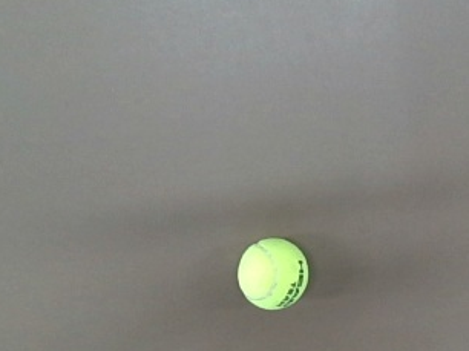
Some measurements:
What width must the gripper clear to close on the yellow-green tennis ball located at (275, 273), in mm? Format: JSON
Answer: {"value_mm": 64}
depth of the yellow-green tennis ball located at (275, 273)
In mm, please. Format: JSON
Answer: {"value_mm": 533}
